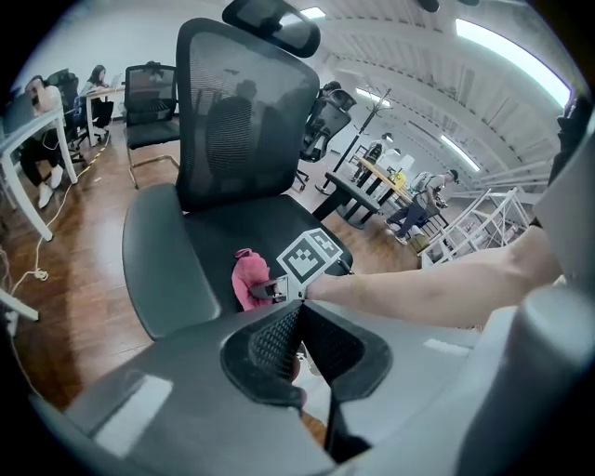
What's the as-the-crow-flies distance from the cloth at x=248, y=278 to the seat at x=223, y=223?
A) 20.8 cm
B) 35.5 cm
A
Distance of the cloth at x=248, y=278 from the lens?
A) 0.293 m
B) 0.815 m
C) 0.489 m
A
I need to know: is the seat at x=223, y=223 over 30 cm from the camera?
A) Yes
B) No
A
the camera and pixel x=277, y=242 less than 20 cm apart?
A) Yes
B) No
B
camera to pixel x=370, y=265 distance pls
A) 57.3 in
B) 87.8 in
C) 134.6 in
A
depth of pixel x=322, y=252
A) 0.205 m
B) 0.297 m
A
